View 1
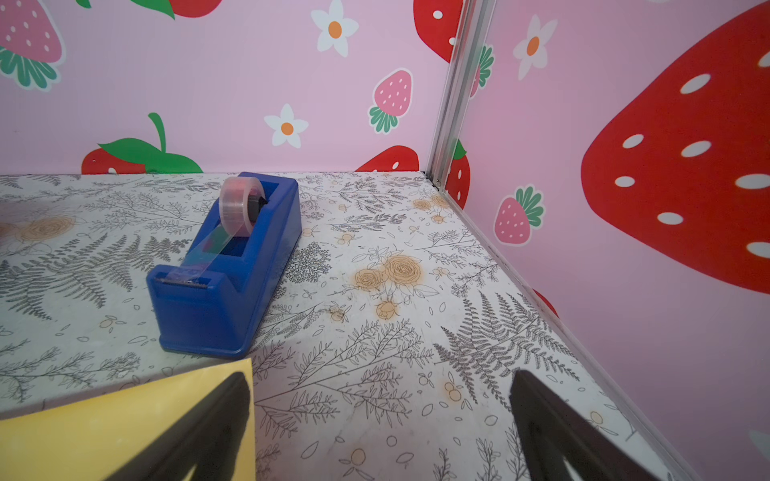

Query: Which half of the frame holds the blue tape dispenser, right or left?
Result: left
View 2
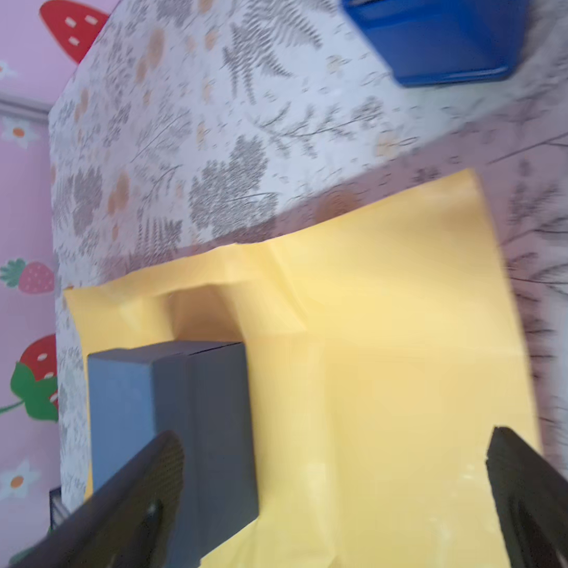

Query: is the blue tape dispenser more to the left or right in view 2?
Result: right
